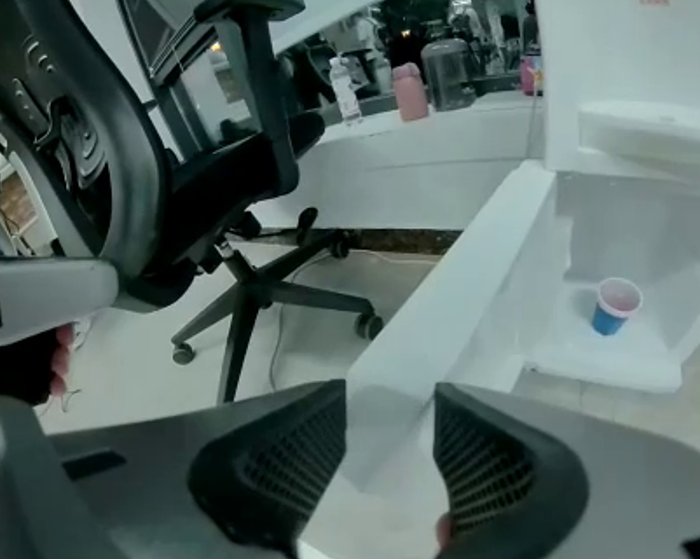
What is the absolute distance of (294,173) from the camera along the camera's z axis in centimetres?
42.5

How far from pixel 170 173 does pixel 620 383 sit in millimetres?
689

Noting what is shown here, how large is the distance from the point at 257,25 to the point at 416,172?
44.8 cm

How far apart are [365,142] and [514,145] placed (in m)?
0.355

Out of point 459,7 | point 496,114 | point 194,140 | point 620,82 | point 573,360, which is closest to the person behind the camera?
point 620,82

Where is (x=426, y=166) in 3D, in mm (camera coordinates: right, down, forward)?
(177, -265, 564)

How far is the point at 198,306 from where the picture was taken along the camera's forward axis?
1.043 m

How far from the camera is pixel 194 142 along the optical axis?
154.1 cm

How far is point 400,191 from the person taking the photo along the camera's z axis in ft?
2.131

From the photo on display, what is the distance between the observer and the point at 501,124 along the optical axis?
41.3cm

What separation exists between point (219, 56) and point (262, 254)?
109.8 cm

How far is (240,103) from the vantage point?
1.273 meters

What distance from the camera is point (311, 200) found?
85.2 cm

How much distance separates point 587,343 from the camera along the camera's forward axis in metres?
0.329

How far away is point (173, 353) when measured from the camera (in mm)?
801

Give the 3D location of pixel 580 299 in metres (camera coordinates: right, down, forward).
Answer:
(0.418, 0.049, 0.375)

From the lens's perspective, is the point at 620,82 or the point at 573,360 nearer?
the point at 620,82

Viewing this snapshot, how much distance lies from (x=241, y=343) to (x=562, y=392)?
0.667 metres

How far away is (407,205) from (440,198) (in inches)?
3.84

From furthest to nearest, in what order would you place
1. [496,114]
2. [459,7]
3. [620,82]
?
1. [459,7]
2. [496,114]
3. [620,82]

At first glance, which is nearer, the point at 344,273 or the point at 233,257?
the point at 233,257

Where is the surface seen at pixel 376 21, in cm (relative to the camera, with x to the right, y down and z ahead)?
(5.3, -87.2, 65.1)
